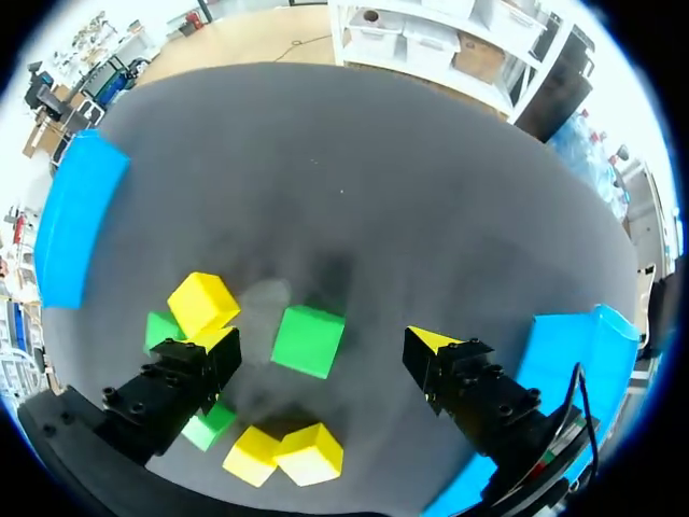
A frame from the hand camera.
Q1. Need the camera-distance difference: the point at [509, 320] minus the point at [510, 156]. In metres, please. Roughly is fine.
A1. -0.02 meters.

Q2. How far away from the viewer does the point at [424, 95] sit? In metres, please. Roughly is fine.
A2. 0.16 meters.

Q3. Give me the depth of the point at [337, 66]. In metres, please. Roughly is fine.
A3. 0.18 meters.

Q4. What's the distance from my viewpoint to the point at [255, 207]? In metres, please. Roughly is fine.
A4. 0.15 meters.

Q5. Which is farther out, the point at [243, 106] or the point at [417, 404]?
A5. The point at [243, 106].

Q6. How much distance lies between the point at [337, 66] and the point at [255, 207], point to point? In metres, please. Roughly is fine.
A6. 0.17 meters.

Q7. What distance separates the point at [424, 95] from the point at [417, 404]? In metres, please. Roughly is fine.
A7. 0.25 meters.

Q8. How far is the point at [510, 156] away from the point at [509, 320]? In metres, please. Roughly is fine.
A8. 0.14 meters.

